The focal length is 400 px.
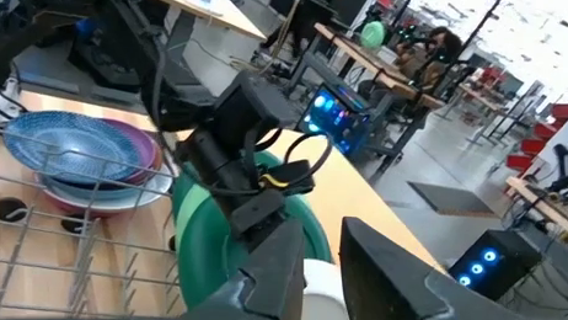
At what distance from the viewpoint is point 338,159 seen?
156.6cm

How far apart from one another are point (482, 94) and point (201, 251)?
5627 millimetres

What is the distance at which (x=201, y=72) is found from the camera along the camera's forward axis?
3.775m

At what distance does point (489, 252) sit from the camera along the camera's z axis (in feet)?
7.988

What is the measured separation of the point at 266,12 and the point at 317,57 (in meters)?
1.254

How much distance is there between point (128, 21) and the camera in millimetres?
494

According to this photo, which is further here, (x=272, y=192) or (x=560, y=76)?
(x=560, y=76)

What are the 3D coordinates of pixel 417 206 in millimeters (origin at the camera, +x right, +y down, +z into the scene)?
(1184, 410, 3551)

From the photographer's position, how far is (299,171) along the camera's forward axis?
46.5 cm

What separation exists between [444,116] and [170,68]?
552.5cm

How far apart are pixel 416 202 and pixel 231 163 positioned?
133.86 inches

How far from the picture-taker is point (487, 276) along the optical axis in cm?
244.0

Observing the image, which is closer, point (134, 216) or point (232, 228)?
point (232, 228)

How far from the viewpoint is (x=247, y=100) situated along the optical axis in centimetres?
42.1

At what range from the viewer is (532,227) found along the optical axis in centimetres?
280.6

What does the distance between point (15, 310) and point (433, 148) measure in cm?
510.8

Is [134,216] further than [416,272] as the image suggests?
Yes

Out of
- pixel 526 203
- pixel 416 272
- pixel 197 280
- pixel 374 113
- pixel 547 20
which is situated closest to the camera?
pixel 416 272

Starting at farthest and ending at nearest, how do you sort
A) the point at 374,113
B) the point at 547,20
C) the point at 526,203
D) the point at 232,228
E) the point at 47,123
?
1. the point at 547,20
2. the point at 374,113
3. the point at 526,203
4. the point at 47,123
5. the point at 232,228

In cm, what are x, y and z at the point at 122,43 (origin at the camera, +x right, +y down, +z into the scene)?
(-19.8, -14.2, 49.5)

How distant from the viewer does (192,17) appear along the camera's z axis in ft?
7.866

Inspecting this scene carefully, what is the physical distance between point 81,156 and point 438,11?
13.277ft

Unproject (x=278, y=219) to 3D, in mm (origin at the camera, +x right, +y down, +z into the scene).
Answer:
(-6, 62, 420)
